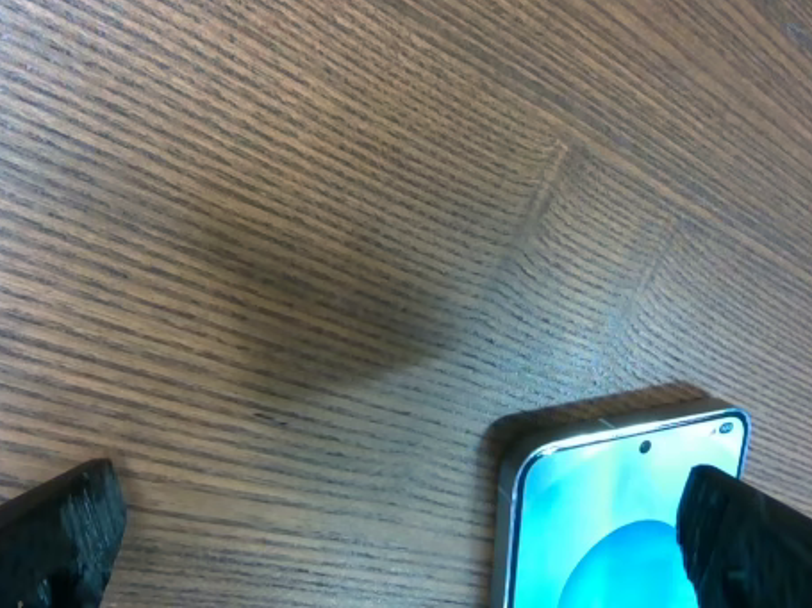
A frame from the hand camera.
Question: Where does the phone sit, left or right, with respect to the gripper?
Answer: right

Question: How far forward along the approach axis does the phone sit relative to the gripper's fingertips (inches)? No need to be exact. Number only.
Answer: 1

